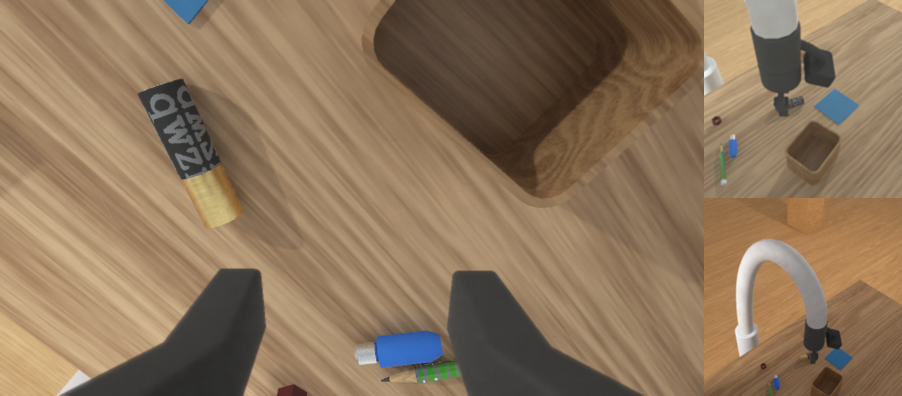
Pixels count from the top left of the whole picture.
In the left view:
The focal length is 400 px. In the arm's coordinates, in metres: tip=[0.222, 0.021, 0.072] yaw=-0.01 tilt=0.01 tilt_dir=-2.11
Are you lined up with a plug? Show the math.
Plug: at (400, 348)
Spot straight below the gripper: (358, 155)
Gap right in the picture ≈ 0.025 m
Gap up in the picture ≈ -0.111 m
Picture right, in the arm's axes = (cos(yaw), sin(yaw)) = (cos(-0.01), sin(-0.01)) = (1.000, -0.010)
Picture up, in the arm's axes = (-sin(yaw), cos(yaw)) = (0.010, 1.000)
Move = gap right × picture right + gap up × picture up = 0.025 × (1.000, -0.010) + (-0.111) × (0.010, 1.000) = (0.024, -0.111) m
Goal = tip + move = (0.222, 0.021) + (0.024, -0.111) = (0.246, -0.090) m
Distance to move = √(0.024² + (-0.111)²) = 0.114 m
Lined up (within 0.02 m)? 0.114 ≥ 0.02, so no
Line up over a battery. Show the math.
Battery: at (191, 152)
Spot straight below the gripper: (358, 155)
Gap right in the picture ≈ -0.077 m
Gap up in the picture ≈ 0.006 m
Picture right, in the arm's axes = (cos(yaw), sin(yaw)) = (cos(-0.01), sin(-0.01)) = (1.000, -0.010)
Picture up, in the arm's axes = (-sin(yaw), cos(yaw)) = (0.010, 1.000)
Move = gap right × picture right + gap up × picture up = -0.077 × (1.000, -0.010) + 0.006 × (0.010, 1.000) = (-0.077, 0.007) m
Goal = tip + move = (0.222, 0.021) + (-0.077, 0.007) = (0.145, 0.028) m
Distance to move = √((-0.077)² + 0.007²) = 0.077 m
Lined up already (within 0.02 m)? 0.077 ≥ 0.02, so no
